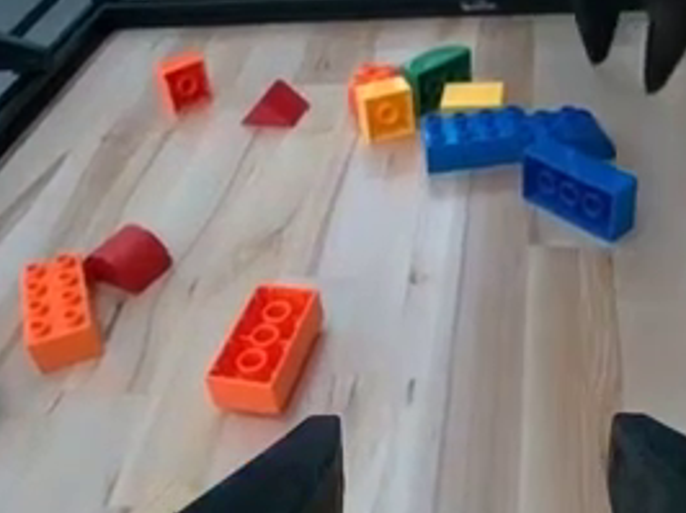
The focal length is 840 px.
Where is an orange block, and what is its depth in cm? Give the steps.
Position in the image: (261, 344)
Edge pixels: (231, 330), (305, 367)
Size in pixels = sqrt((305 - 231)^2 + (367 - 330)^2) = 83 px
Actual size: about 3.9 cm
Depth = focal length * actual size / size in pixels = 840 * 3.9 / 83 = 39.5 cm
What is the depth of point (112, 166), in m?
0.549
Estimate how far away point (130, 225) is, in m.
0.459
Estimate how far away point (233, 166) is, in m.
0.535
